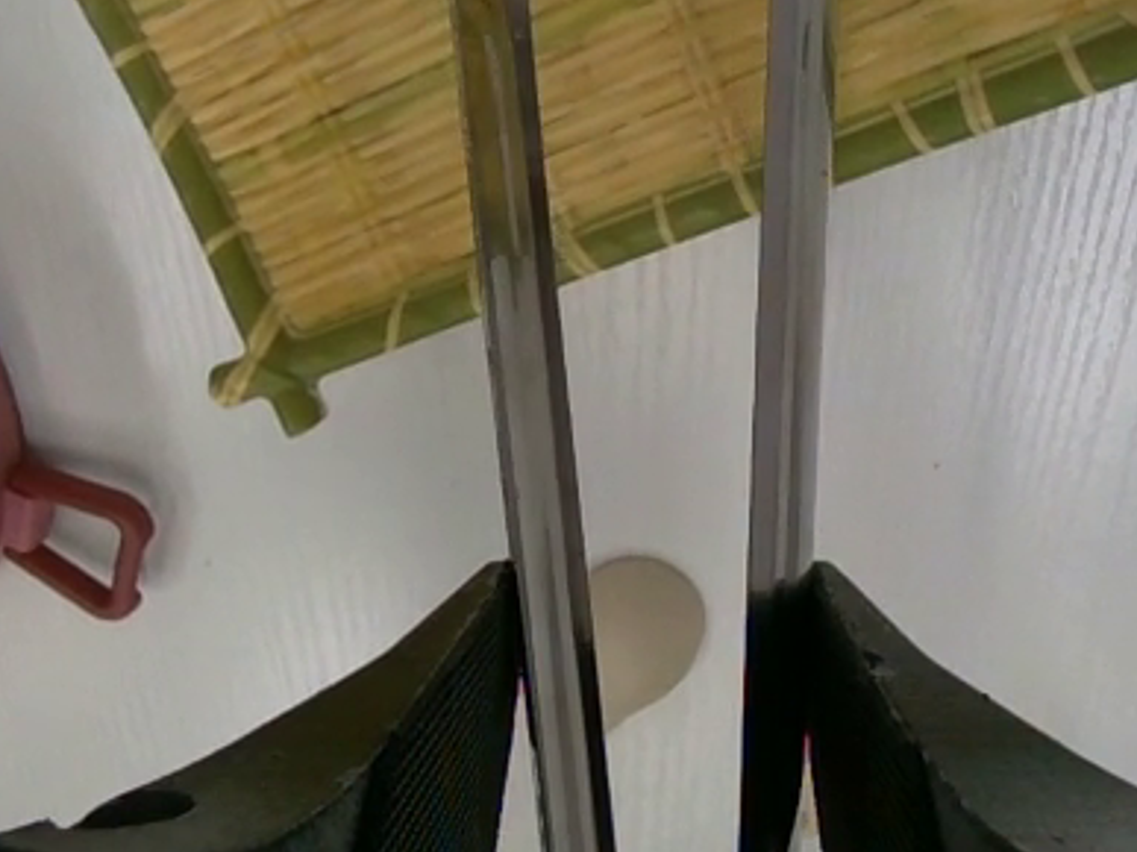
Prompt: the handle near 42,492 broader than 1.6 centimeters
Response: Yes.

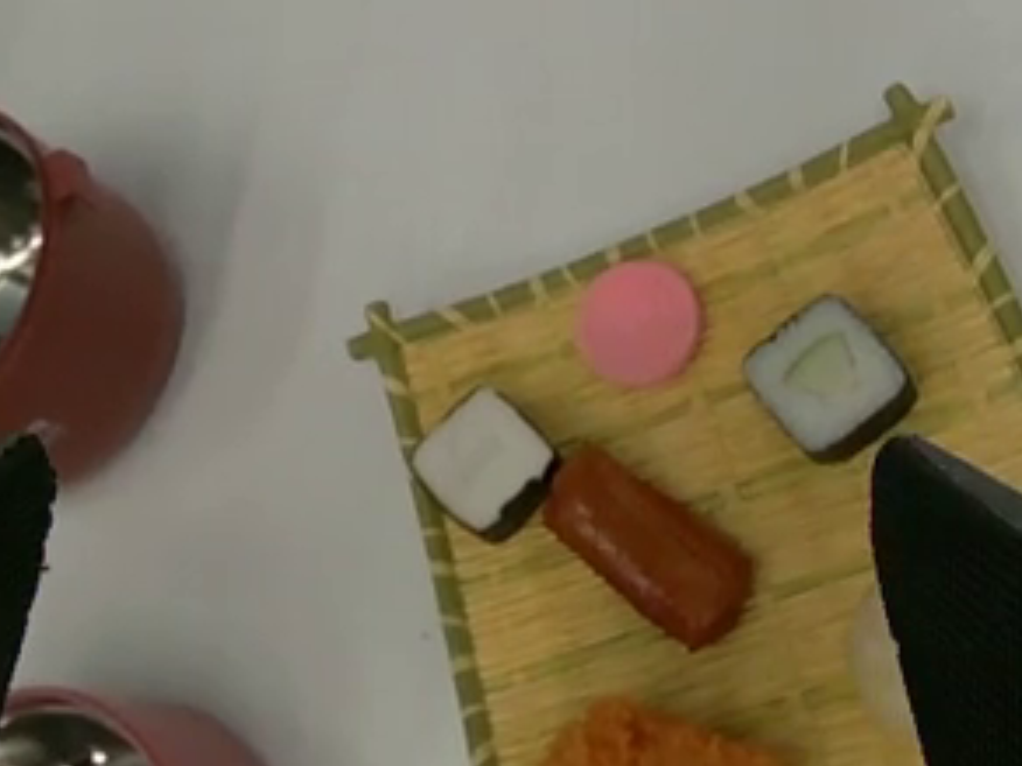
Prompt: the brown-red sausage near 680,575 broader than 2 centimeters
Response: Yes.

